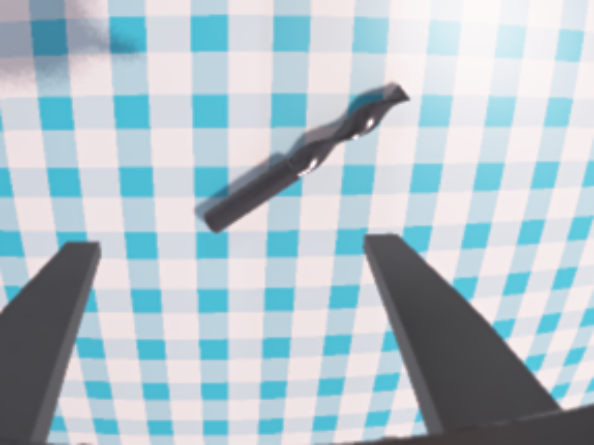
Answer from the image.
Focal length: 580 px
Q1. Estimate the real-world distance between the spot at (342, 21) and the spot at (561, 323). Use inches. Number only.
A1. 8.8

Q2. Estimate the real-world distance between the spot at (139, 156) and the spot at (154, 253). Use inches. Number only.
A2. 1.9

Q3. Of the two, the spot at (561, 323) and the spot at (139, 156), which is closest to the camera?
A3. spot at (139, 156)

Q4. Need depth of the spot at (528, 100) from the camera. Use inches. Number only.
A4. 9.7

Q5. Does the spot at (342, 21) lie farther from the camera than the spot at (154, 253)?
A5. no

